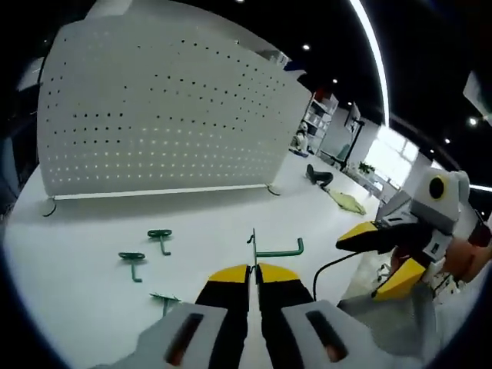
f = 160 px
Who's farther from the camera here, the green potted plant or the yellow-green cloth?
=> the green potted plant
